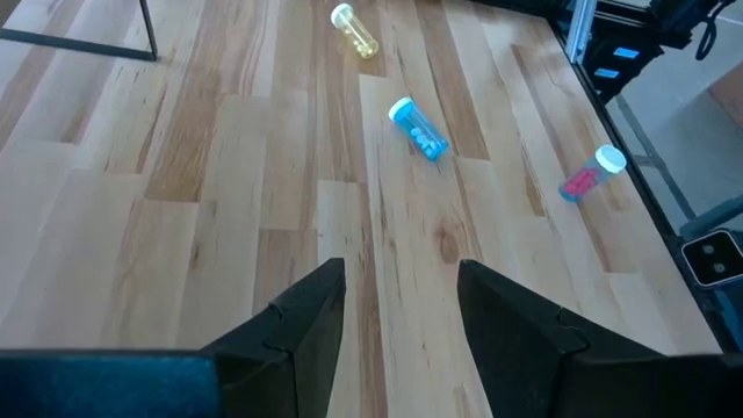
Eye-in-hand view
**Question:** How far is the yellow bottle near <344, 19> beyond where the jaws currently end, along the gripper axis? (in centimetres) Answer in a sentence.
**Answer:** The forward distance from the fingertips along the gripper's axis to the yellow bottle near <344, 19> is 37.0 cm.

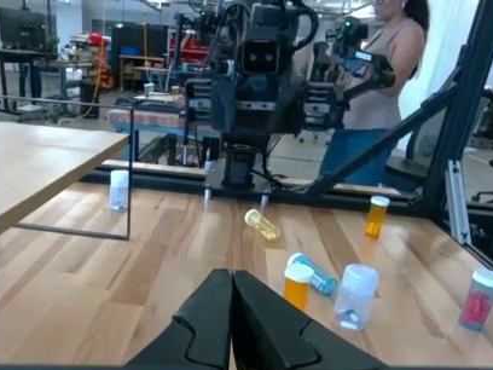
**Question:** How far is the blue bottle near <323, 282> beyond where the jaws currently end, along the gripper axis? (in centimetres) Answer in a sentence.
**Answer:** The forward distance from the fingertips along the gripper's axis to the blue bottle near <323, 282> is 30.7 cm.

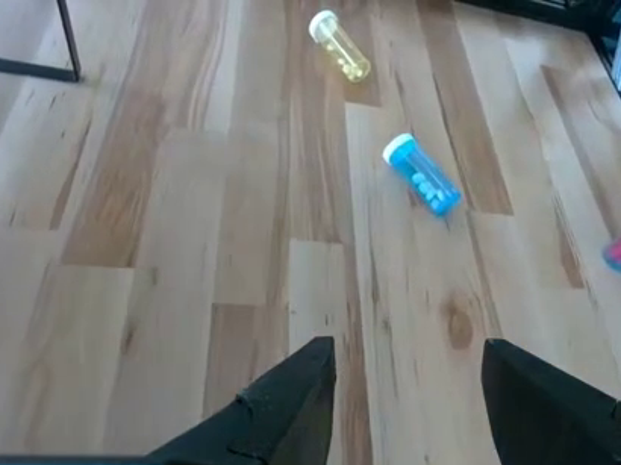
**Question:** How far is the yellow bottle near <327, 32> beyond where the jaws currently end, along the gripper axis? (in centimetres) Answer in a sentence.
**Answer:** The forward distance from the fingertips along the gripper's axis to the yellow bottle near <327, 32> is 37.0 cm.

